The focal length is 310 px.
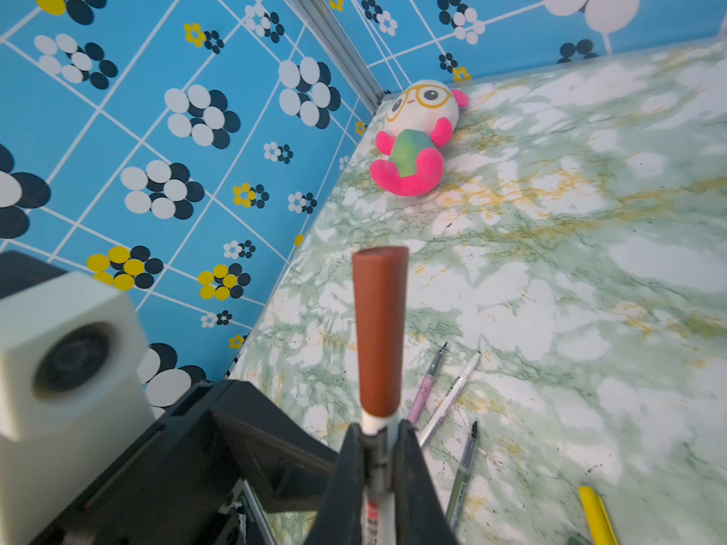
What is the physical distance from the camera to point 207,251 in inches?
24.07

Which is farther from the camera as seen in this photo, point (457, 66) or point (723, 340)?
point (457, 66)

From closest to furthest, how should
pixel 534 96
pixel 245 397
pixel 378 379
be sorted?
pixel 378 379 → pixel 245 397 → pixel 534 96

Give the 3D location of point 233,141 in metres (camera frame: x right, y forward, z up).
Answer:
(-0.246, 0.585, 0.238)

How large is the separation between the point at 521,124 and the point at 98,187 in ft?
2.105

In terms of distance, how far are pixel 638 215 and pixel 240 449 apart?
0.377 metres

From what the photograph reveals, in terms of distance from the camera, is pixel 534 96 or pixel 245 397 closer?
pixel 245 397

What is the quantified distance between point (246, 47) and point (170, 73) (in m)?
0.142

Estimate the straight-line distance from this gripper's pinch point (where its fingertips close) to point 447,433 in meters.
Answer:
0.264

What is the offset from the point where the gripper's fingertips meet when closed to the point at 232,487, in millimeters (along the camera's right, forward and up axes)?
(-67, 60, -51)

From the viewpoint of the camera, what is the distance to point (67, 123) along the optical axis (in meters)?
0.445

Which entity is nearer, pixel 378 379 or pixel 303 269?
pixel 378 379

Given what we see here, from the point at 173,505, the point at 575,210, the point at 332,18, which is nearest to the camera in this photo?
the point at 173,505

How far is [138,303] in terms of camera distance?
1.850ft

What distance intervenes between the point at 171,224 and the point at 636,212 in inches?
26.52

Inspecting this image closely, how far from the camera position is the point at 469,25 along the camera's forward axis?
47.2 centimetres

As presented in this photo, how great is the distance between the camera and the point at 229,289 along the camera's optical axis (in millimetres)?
659

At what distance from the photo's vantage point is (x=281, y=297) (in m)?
0.615

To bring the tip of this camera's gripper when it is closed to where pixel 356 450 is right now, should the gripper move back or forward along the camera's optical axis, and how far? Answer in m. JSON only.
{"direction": "back", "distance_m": 0.017}

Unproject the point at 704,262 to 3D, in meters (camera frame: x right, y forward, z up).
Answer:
(0.285, 0.242, 0.008)

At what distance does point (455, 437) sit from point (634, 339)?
183 millimetres

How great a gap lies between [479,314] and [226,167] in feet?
1.714

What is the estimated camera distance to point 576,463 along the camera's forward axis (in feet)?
0.808

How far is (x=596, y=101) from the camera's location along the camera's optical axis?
0.358 meters

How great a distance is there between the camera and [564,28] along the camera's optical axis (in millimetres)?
401

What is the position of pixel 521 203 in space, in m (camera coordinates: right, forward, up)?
(0.197, 0.368, 0.081)

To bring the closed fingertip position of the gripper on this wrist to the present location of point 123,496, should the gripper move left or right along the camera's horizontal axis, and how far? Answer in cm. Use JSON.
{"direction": "left", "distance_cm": 8.5}
